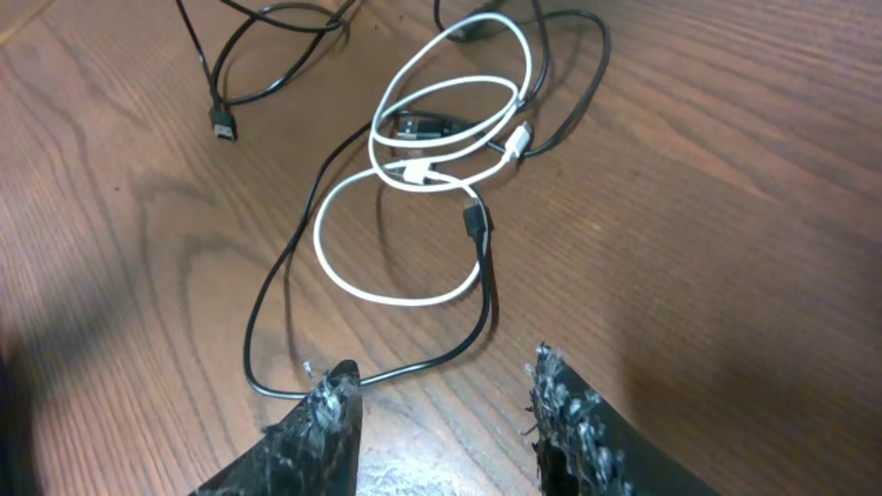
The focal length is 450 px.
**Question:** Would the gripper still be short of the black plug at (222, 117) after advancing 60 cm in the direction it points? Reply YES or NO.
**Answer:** NO

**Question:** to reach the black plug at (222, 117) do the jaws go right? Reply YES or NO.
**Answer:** NO

